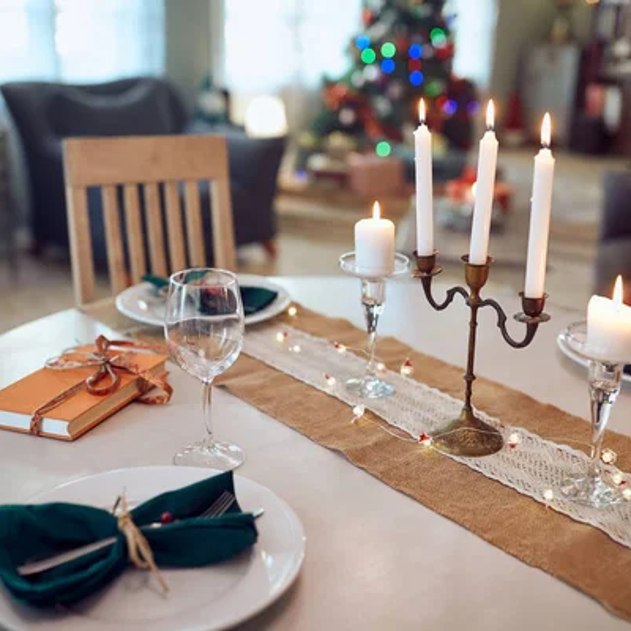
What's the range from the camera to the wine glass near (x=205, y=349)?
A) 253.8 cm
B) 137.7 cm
B
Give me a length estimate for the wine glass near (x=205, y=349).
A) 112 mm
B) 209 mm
B
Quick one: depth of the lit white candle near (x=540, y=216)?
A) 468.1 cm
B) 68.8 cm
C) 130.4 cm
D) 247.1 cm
C
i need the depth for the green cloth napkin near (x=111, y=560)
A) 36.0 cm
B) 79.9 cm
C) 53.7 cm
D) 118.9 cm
D
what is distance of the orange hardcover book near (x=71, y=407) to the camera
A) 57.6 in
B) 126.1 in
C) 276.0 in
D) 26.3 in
A
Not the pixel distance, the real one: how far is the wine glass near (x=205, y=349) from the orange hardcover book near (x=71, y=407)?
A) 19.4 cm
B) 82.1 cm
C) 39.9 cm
A
